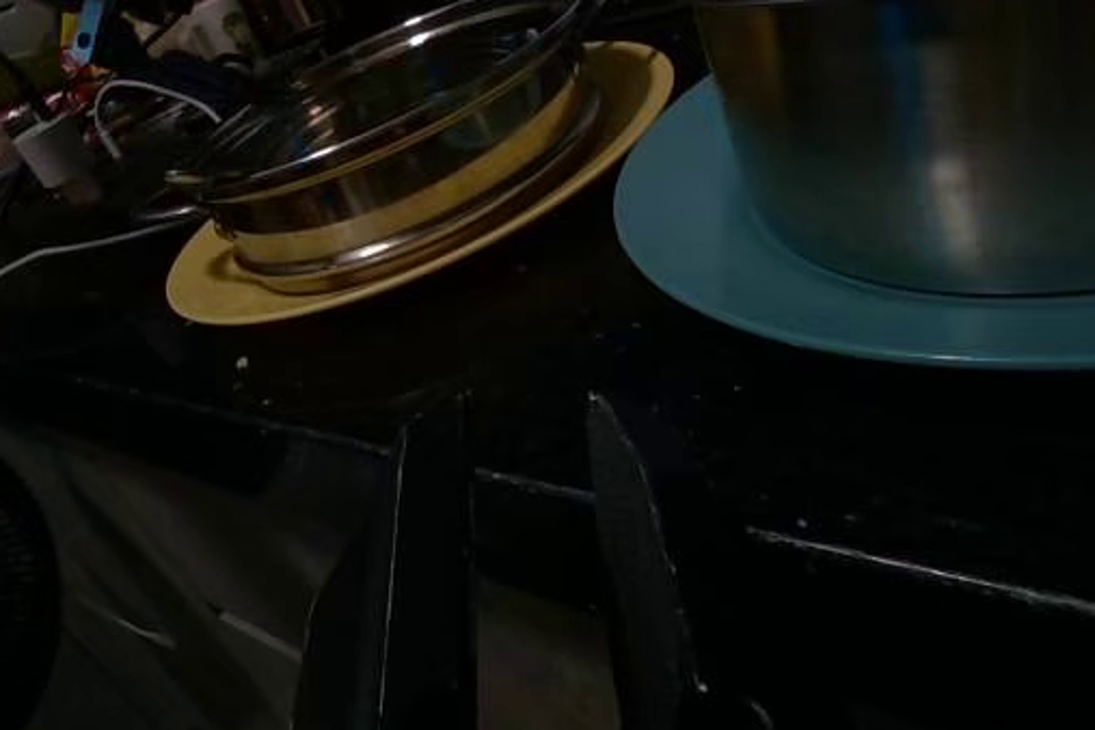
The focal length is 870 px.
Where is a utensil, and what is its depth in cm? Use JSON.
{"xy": [430, 124], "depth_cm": 26.8}
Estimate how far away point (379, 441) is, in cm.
22.3
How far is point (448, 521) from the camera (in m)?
0.078
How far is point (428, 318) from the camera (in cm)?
26.5
